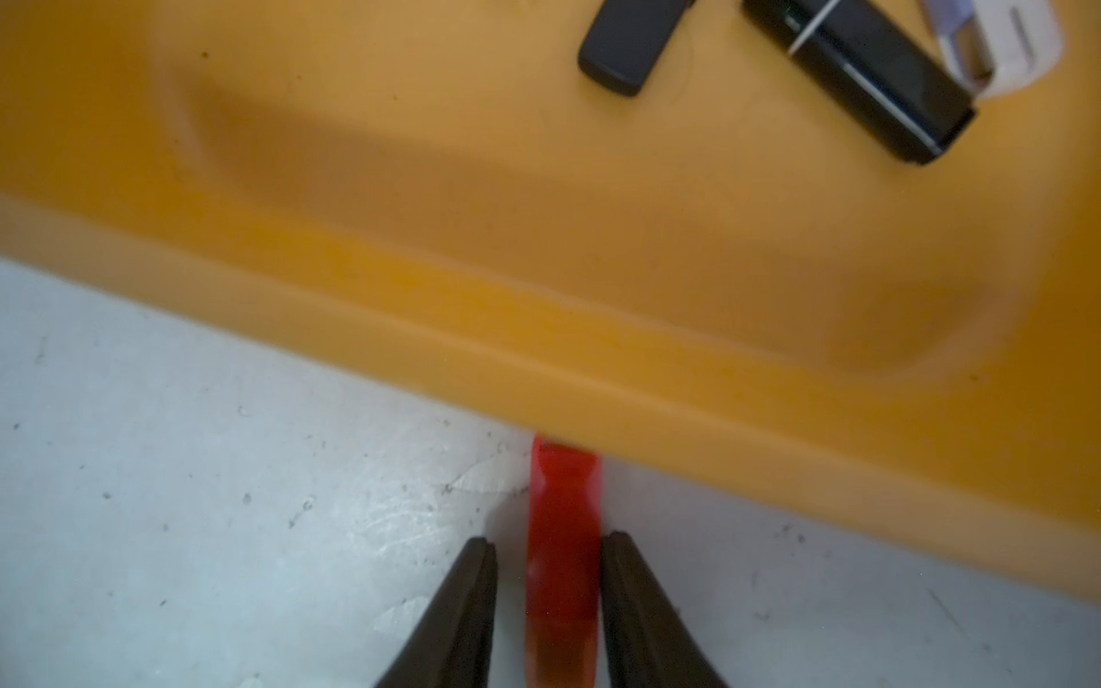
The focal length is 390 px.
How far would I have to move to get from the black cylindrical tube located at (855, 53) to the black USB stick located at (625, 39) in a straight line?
Roughly 5.1 centimeters
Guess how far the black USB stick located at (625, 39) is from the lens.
Roughly 8.9 centimeters
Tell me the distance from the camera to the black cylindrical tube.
Roughly 8.6 centimeters
